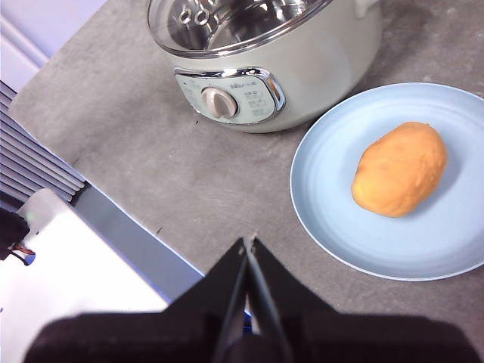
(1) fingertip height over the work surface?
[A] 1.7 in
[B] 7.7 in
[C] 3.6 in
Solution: [B]
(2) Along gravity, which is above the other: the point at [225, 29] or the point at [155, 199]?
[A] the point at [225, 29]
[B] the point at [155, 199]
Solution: [A]
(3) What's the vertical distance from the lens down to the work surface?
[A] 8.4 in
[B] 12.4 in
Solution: [B]
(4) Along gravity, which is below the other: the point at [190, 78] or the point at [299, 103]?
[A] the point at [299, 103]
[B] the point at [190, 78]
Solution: [A]
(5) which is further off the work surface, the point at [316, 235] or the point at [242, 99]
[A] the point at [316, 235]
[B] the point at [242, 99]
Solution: [B]
